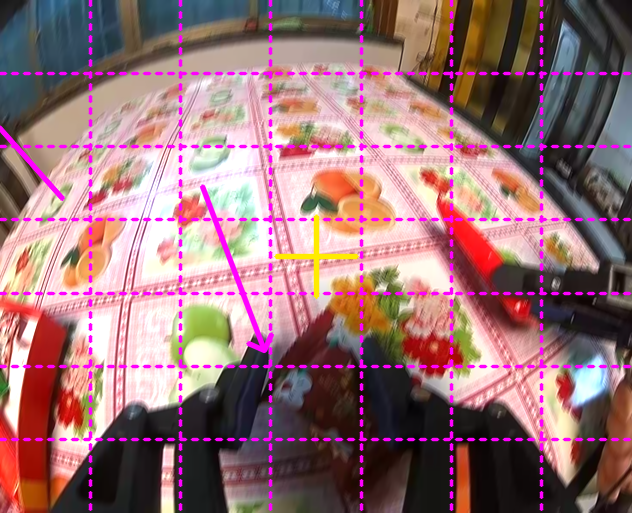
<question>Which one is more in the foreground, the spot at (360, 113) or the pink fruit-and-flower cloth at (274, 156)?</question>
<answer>The pink fruit-and-flower cloth at (274, 156).</answer>
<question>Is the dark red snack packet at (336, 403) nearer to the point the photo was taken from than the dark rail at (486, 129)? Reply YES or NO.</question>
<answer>YES.</answer>
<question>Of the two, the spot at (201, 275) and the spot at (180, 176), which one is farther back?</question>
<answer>The spot at (180, 176).</answer>
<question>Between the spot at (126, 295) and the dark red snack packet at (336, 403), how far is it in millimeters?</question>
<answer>155 mm.</answer>
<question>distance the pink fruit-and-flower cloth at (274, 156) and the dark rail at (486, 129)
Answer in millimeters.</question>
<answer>415 mm.</answer>
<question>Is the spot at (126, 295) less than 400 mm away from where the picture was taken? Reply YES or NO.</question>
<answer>YES.</answer>
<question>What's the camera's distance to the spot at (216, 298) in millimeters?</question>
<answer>153 mm.</answer>
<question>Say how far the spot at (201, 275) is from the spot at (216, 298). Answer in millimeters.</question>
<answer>22 mm.</answer>
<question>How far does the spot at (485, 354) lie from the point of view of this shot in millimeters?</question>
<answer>136 mm.</answer>
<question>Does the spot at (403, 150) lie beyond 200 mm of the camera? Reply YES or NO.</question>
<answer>YES.</answer>
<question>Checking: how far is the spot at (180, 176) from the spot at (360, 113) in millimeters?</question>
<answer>273 mm.</answer>
